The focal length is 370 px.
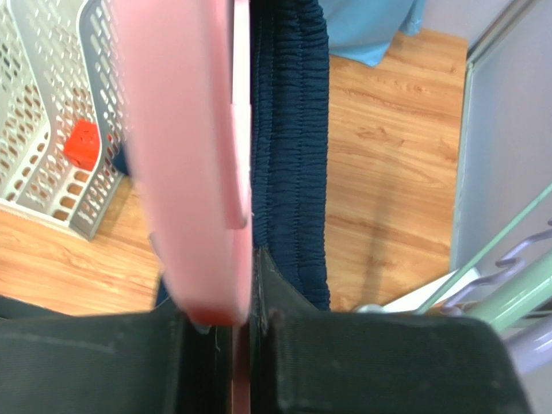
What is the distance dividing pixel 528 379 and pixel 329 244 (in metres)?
0.293

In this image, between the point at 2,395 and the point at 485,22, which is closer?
the point at 2,395

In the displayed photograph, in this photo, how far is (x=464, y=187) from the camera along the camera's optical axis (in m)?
0.670

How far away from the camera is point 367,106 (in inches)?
27.57

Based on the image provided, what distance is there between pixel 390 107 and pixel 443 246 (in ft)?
0.878

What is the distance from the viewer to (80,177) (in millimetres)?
577

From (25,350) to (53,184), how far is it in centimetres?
60.8

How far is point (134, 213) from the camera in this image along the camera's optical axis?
575 mm

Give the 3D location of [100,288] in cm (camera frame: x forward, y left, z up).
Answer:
(53.1, 26.1, -12.1)

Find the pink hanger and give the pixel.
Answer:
(194, 155)

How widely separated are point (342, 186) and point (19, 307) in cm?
53.4

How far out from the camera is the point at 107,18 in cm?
39.8

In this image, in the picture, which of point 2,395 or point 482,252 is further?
point 482,252

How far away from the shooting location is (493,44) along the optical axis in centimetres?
73.8

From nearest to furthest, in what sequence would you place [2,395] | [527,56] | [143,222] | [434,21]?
[2,395] → [143,222] → [527,56] → [434,21]

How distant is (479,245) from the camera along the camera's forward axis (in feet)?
1.952

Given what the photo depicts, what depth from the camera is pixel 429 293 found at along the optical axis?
580 millimetres

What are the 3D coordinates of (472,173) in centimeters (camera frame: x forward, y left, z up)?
(66.6, -33.8, 5.8)

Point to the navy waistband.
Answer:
[290, 146]
